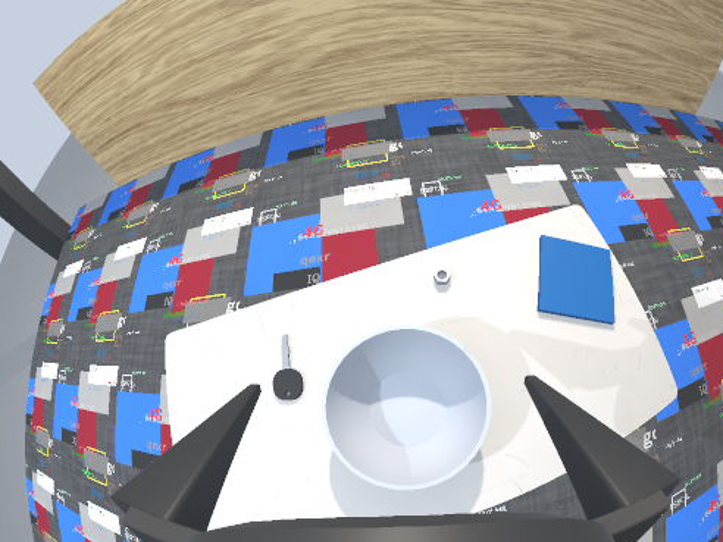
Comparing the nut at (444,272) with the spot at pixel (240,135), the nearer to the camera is the nut at (444,272).
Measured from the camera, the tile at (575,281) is 230 mm away.
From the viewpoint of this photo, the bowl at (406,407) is 215 mm away.
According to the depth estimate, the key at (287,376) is 243 mm from the camera.
